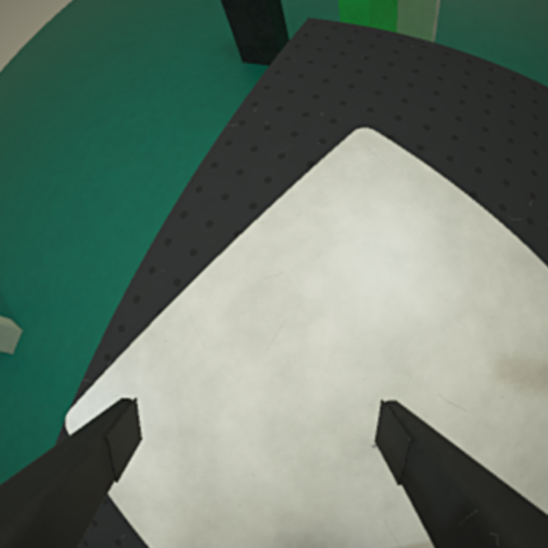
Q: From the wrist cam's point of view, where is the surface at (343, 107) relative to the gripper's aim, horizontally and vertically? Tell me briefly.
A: Move the gripper 8.3 centimetres to the right and 18.8 centimetres up.
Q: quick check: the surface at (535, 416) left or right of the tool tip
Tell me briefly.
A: Confirmed: right.
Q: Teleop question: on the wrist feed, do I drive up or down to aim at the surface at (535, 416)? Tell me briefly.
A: Camera frame says down.
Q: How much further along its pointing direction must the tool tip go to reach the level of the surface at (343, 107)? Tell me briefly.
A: 23.7 centimetres from the fingertips.
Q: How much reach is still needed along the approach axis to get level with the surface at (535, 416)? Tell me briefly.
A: 8.7 centimetres.
